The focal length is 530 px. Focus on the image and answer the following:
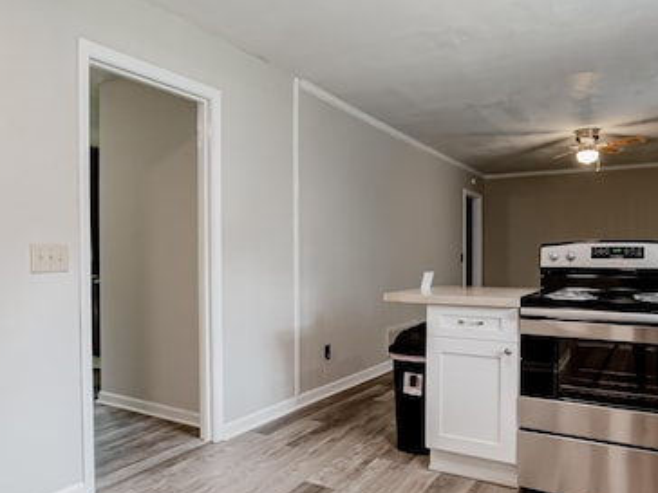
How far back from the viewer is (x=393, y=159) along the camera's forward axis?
545 cm

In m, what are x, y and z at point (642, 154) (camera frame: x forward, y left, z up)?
(6.76, -3.90, 1.14)

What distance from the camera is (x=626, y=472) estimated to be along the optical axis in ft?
7.57

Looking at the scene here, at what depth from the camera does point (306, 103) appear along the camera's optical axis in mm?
4061

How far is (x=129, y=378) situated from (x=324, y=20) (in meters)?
2.80

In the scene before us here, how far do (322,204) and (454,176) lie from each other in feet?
11.4

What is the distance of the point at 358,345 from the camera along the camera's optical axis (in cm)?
473

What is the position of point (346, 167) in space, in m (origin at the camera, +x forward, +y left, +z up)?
(4.57, -0.14, 0.67)

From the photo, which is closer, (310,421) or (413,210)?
(310,421)

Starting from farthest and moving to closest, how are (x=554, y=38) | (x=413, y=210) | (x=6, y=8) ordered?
(x=413, y=210) → (x=554, y=38) → (x=6, y=8)

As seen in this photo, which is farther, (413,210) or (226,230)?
(413,210)

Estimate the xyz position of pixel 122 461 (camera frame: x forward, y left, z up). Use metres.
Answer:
(2.85, 1.14, -1.18)

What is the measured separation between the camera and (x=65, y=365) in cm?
233

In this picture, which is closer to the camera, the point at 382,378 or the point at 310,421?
the point at 310,421

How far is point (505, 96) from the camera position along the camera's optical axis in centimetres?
434

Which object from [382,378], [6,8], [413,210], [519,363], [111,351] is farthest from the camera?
[413,210]

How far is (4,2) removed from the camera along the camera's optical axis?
214 centimetres

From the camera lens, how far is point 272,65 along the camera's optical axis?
3.64 metres

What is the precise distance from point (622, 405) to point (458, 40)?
219 cm

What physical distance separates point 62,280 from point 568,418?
2.36 meters

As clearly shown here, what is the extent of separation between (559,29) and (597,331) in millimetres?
1767

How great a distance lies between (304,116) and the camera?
159 inches

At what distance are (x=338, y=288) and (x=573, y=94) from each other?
2.41 m
